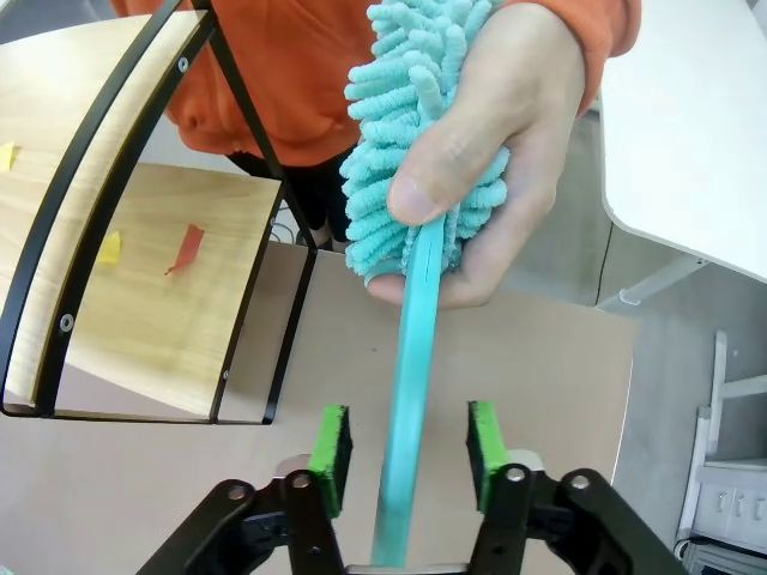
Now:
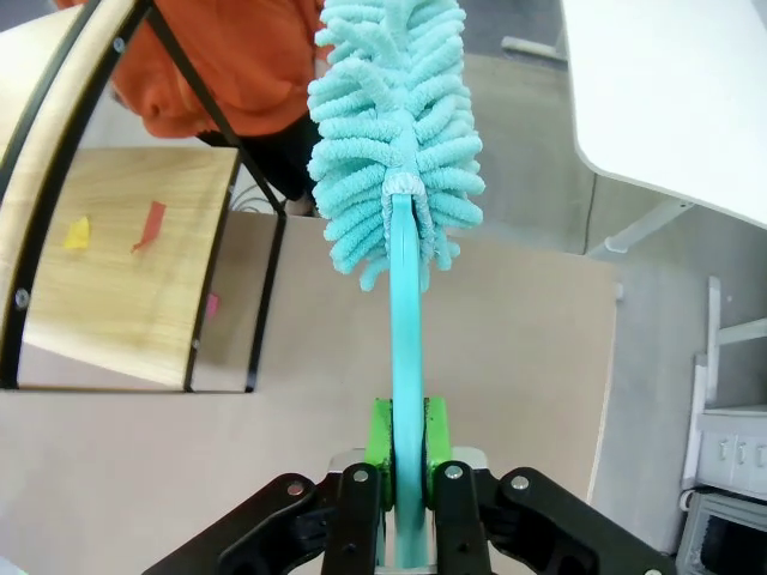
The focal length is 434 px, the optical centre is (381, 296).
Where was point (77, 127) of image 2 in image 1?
[137, 147]
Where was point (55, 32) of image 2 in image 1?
[113, 41]
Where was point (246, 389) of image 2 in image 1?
[264, 421]
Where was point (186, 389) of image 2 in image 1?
[212, 421]
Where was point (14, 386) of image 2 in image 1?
[51, 414]
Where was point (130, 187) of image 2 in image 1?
[166, 208]
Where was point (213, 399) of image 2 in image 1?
[232, 429]
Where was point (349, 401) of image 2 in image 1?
[367, 441]
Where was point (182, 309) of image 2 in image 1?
[214, 339]
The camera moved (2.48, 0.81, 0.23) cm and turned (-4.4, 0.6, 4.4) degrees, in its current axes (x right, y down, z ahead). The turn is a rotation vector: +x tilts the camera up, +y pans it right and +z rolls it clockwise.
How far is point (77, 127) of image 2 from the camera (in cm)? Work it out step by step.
Same point in image 1: (137, 147)
Lens distortion: too large to triangulate
Depth ≈ 15.0 cm
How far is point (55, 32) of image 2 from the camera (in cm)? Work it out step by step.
Same point in image 1: (113, 41)
Lens distortion: too large to triangulate
Depth ≈ 15.7 cm
